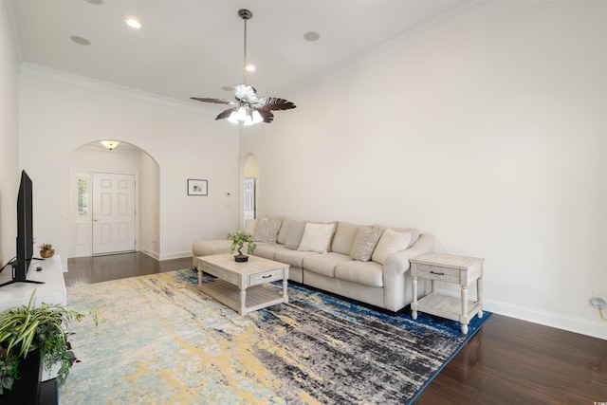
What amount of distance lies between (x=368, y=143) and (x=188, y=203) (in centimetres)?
420

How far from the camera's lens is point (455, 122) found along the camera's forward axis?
3.48 meters

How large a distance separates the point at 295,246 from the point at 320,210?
854mm

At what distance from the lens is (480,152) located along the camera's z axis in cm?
329

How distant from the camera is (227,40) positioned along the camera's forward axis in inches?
152

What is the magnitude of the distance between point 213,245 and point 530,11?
504 centimetres

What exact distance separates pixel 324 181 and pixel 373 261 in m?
1.91

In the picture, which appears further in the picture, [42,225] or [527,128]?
[42,225]

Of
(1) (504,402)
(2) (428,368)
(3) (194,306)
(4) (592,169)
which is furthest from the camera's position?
(3) (194,306)

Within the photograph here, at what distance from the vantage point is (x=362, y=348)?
96.0 inches

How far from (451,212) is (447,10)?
7.78ft

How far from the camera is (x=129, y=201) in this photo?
24.1 ft

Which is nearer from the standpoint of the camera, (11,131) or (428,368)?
(428,368)

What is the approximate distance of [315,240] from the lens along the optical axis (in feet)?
14.4

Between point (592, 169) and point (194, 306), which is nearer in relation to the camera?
point (592, 169)

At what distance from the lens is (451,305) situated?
3107 mm

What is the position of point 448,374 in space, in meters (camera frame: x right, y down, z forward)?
(1.05, 1.25, 2.08)

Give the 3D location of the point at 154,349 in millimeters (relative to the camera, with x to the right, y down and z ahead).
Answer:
(-1266, 1245, 2426)

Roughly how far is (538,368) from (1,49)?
220 inches

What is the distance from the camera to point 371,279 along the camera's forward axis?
3.19 metres

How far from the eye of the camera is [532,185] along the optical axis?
2.95m

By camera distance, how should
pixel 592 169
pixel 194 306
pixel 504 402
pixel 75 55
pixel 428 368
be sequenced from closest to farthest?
pixel 504 402, pixel 428 368, pixel 592 169, pixel 194 306, pixel 75 55

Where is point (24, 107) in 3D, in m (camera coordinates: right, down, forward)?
(-4.42, -1.50, 4.53)
